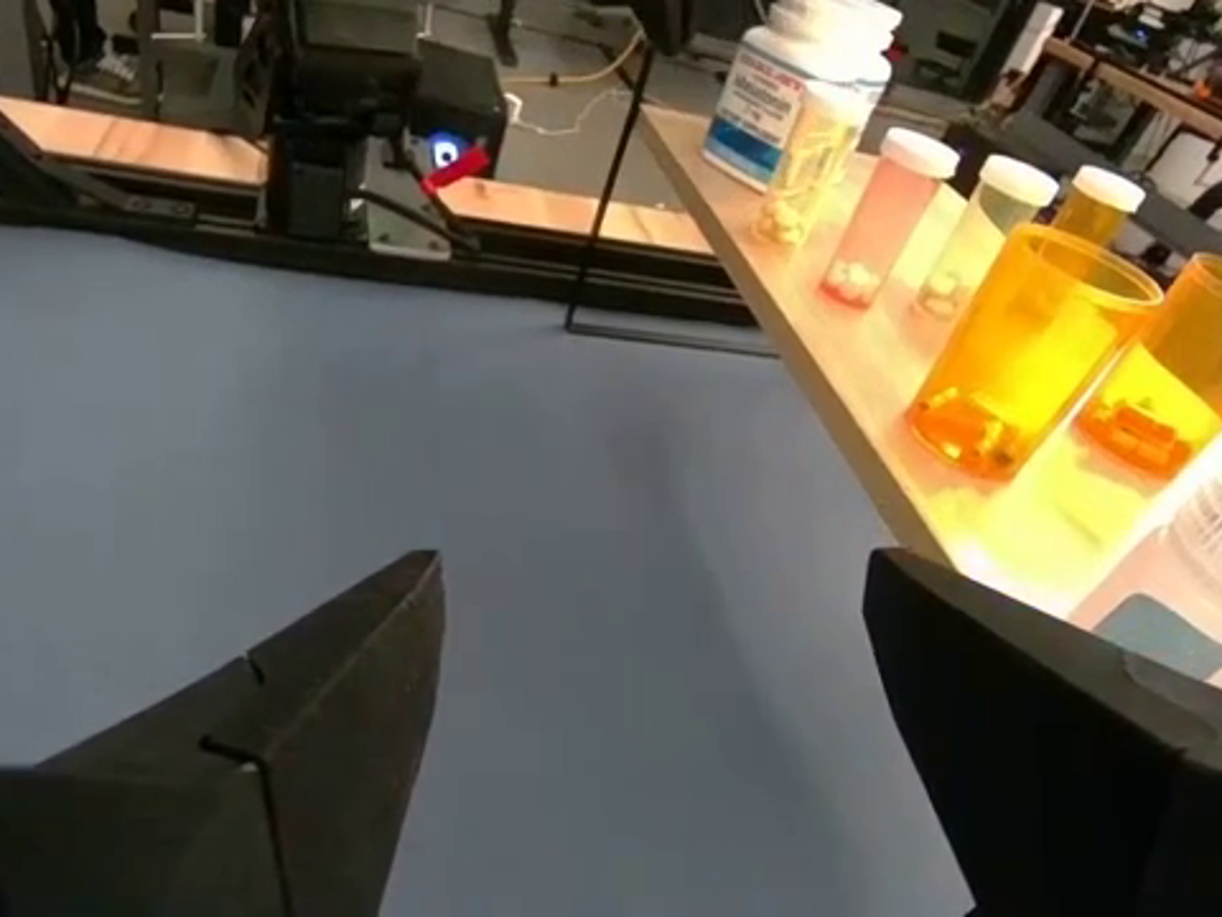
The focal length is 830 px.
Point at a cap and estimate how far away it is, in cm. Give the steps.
Position in the image: (912, 149)
Edge pixels: (885, 139), (953, 167)
Size in the image = √((953 - 885)² + (167 - 139)²) = 74 px
Actual size ≈ 2.5 cm
Depth = focal length · actual size / size in the image = 830 · 2.5 / 74 = 28.0 cm
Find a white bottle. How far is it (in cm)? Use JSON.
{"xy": [765, 90], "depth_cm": 38.1}
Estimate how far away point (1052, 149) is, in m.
3.07
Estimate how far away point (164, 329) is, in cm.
41.9
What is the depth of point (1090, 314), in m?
0.22
